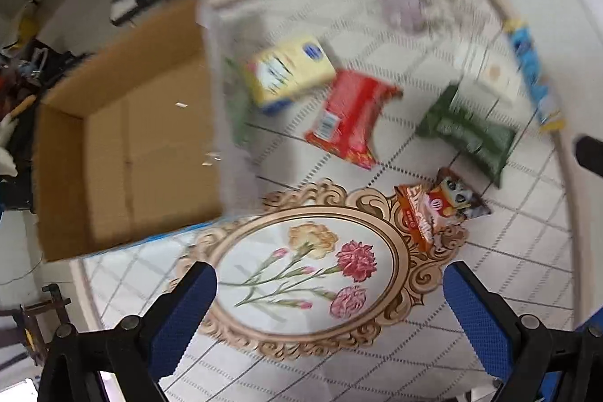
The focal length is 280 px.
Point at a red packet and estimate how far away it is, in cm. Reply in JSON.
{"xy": [343, 127], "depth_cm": 29.6}
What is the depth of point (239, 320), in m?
0.312
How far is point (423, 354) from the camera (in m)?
0.294
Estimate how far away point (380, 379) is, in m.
0.294
